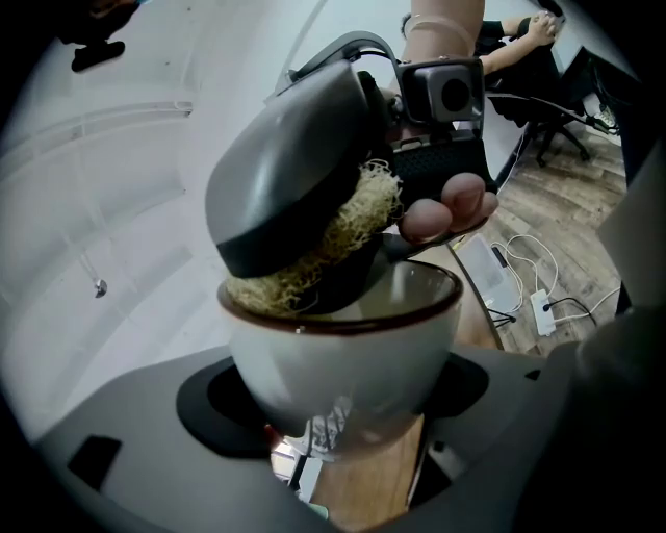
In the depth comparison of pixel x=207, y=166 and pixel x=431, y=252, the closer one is pixel x=431, y=252.
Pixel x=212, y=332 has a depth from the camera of 379 cm.
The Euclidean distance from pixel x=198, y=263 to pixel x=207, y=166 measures 223 cm.
